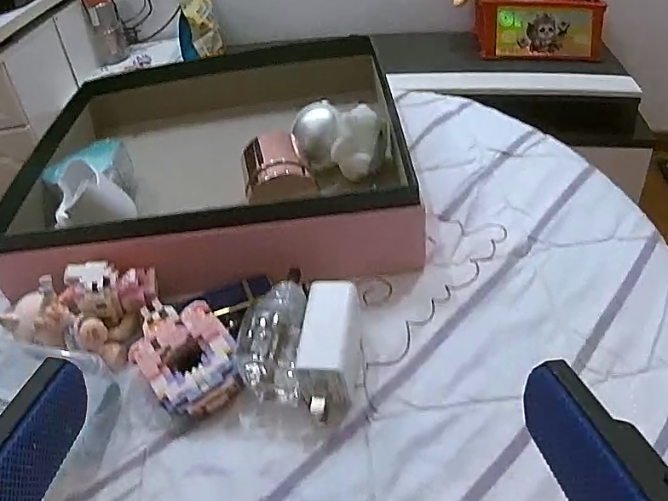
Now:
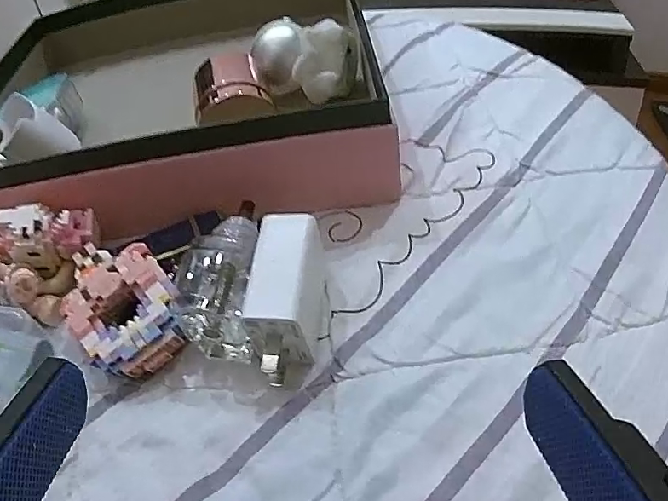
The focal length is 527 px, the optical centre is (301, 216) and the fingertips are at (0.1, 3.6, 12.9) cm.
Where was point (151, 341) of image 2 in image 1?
[214, 385]
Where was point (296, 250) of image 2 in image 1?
[340, 311]
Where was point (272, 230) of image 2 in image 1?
[319, 294]
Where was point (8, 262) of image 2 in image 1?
[76, 311]
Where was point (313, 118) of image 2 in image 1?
[352, 200]
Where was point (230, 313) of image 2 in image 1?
[282, 364]
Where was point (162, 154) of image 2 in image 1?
[217, 225]
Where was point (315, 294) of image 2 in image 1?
[354, 348]
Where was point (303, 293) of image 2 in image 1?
[346, 347]
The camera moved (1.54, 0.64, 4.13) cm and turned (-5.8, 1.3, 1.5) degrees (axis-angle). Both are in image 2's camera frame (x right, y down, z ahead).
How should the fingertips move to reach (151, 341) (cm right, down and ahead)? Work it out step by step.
Match in image 1: (214, 385)
Lens distortion: small
Corrected for the turn = (214, 385) rotated by (5.8, -1.3, -1.5) degrees = (208, 331)
Parallax in x = 208 - 151 = 57 px
Pixels from centre = 208 - 301 = -93 px
Depth = (focal length · move right - pixels from centre · move ahead) / parallax = (527 · 1.54 - (-93) · 4.13) / 57 = (811.58 - (-384.09)) / 57 = 1195.67 / 57 = 21.0 cm
Right of the camera ≈ -6.3 cm
Down from the camera ≈ 5.3 cm
From the fingertips = (right, down, depth) - fingertips = (-6.3, 5.3, 21.0) - (0.1, 3.6, 12.9) = (-6.4, 1.7, 8.1) cm
Between the fingers? no
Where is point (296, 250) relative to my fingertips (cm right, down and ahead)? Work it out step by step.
Match in image 1: (340, 311)
Lens distortion: small
Corrected for the turn = (340, 311) rotated by (5.8, -1.3, -1.5) degrees = (329, 256)
Parallax in x = 329 - 296 = 33 px
Pixels from centre = 329 - 301 = 28 px
Depth = (focal length · move right - pixels from centre · move ahead) / parallax = (527 · 1.54 - 28 · 4.13) / 33 = (811.58 - 115.64) / 33 = 695.94 / 33 = 21.1 cm
Right of the camera = (x - centre x) · depth / focal length = (296 - 301) · 21.1 / 527 = -0.2 cm
Down from the camera = (y - centre y) · depth / focal length = (250 - 216) · 21.1 / 527 = 1.4 cm
From the fingertips = (right, down, depth) - fingertips = (-0.2, 1.4, 21.1) - (0.1, 3.6, 12.9) = (-0.3, -2.2, 8.2) cm
Between the fingers? no
